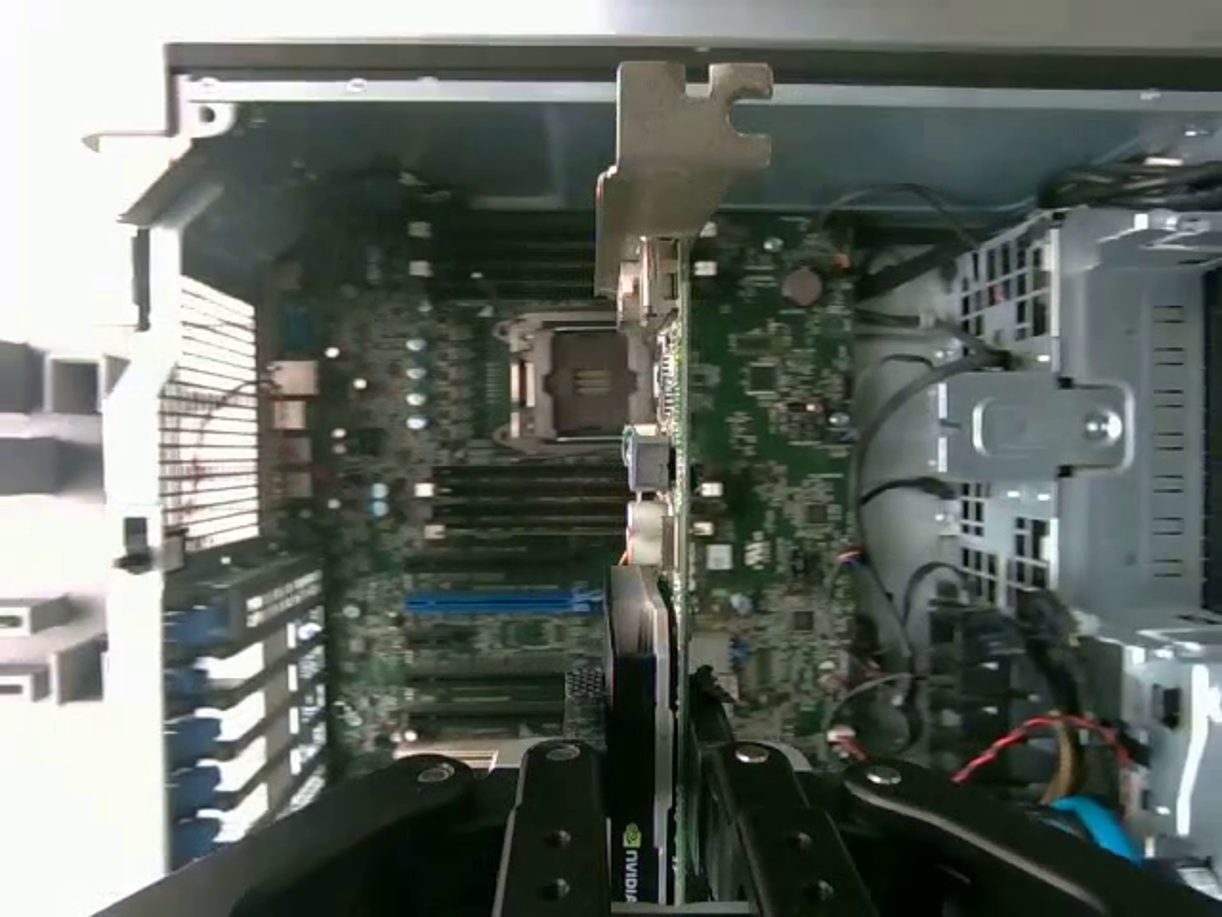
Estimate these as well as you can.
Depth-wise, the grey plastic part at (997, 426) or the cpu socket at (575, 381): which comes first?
the grey plastic part

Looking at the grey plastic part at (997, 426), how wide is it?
47 millimeters

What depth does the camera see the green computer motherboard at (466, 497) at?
398 millimeters

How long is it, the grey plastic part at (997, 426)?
82 millimeters

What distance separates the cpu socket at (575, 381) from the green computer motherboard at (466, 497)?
84 millimeters

